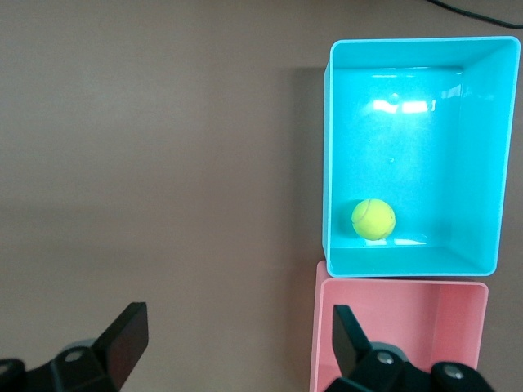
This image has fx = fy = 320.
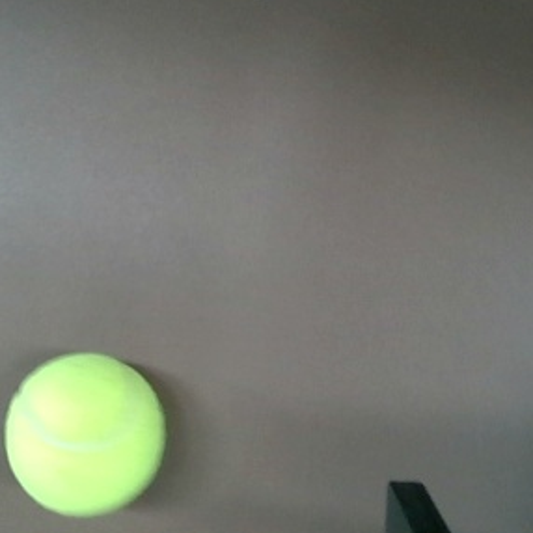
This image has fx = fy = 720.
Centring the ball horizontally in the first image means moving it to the left.
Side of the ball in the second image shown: left.
